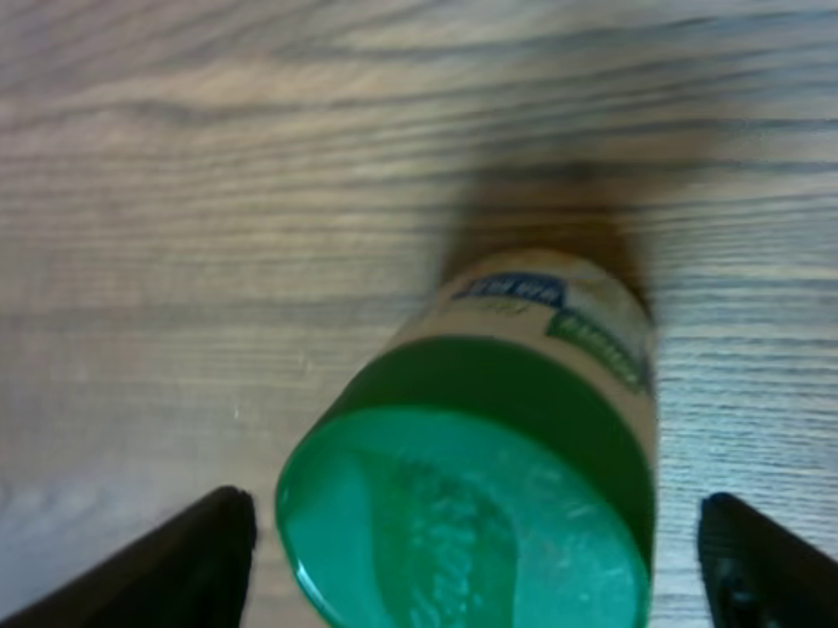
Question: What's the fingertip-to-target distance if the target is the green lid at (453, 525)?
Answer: About 19 mm.

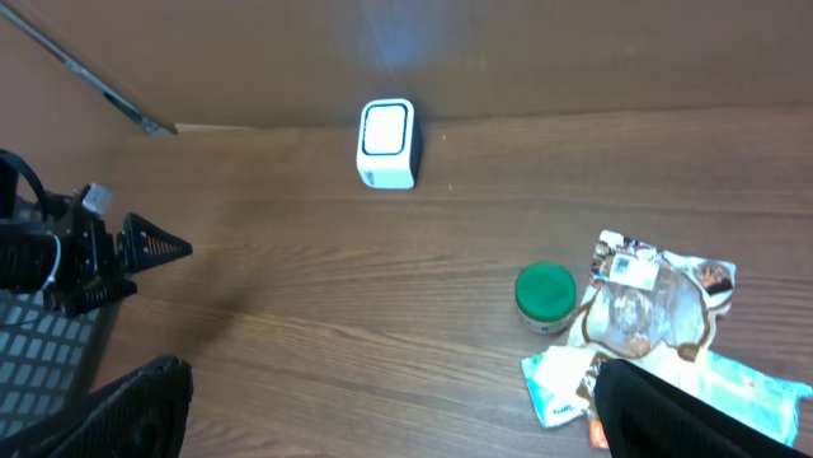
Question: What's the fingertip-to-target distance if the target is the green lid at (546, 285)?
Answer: About 396 mm.

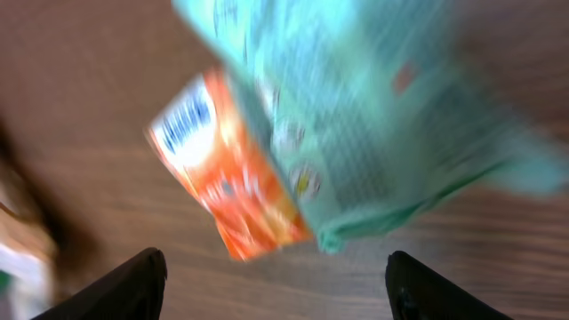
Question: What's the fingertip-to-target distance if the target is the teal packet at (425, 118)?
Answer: About 72 mm.

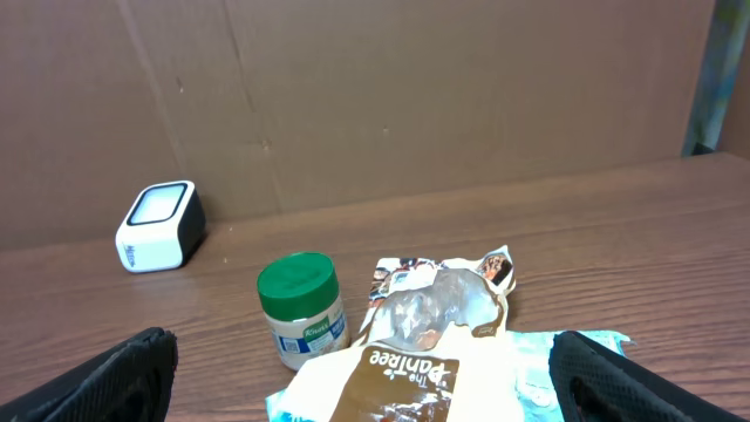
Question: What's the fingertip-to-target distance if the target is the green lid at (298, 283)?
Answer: About 218 mm.

